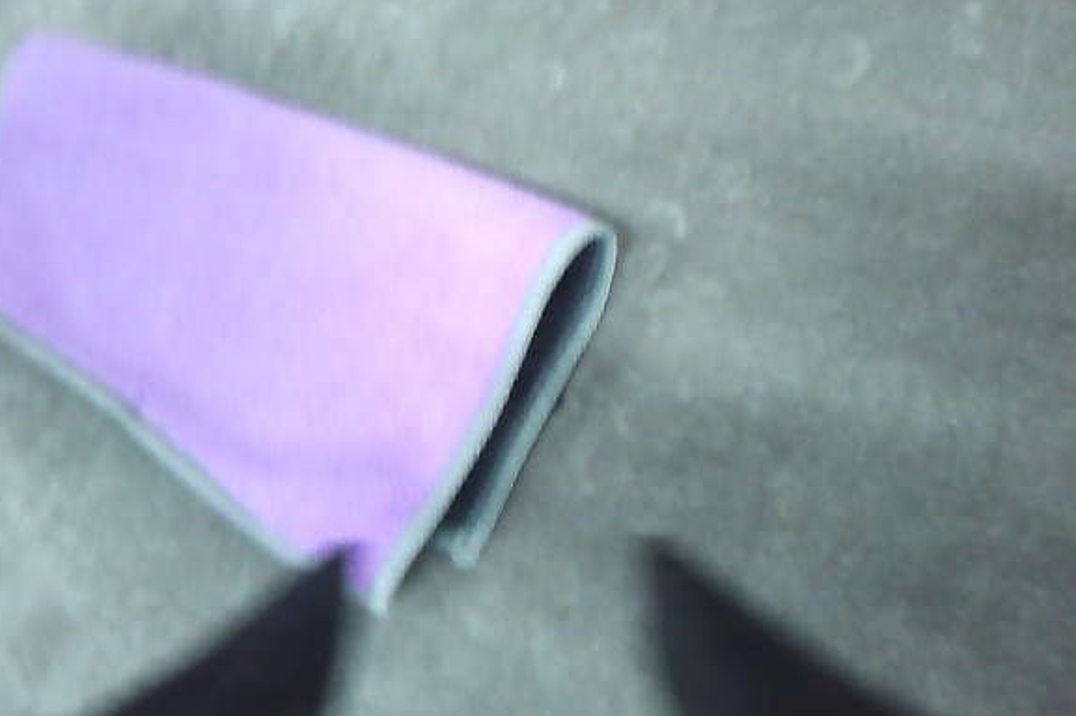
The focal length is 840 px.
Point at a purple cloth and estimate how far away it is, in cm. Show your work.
Position in the image: (299, 293)
Edge pixels: (162, 449), (339, 125)
Apparent size = √((339 - 162)² + (449 - 125)²) = 369 px
Real size ≈ 11.2 cm
Distance = focal length · real size / apparent size = 840 · 11.2 / 369 = 25.5 cm
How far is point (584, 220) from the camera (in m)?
0.215
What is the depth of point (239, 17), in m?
0.316
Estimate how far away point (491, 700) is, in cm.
20.6
